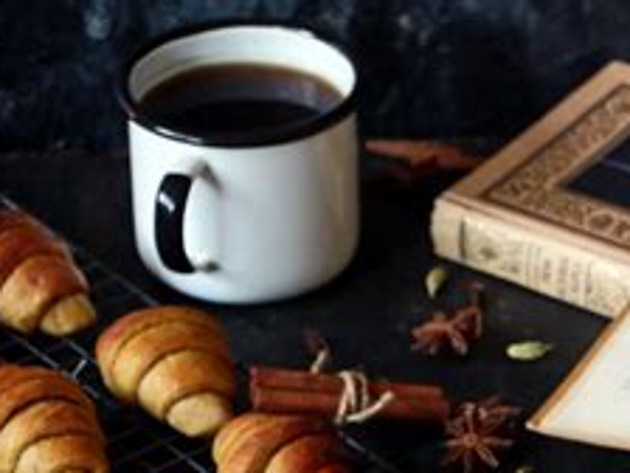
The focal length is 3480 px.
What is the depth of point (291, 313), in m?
1.416
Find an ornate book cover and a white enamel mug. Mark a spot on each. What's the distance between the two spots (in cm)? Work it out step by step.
Ornate book cover: pixel (600, 187), depth ≈ 145.0 cm
White enamel mug: pixel (243, 173), depth ≈ 136.6 cm
Gap across the image ≈ 14.2 cm
Depth gap = 145.0 - 136.6 = 8.4 cm
Distance = √(gap across the image² + depth gap²) = √(14.2² + 8.4²) = 16.5 cm
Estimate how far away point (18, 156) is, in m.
1.542
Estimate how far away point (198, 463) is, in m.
1.325
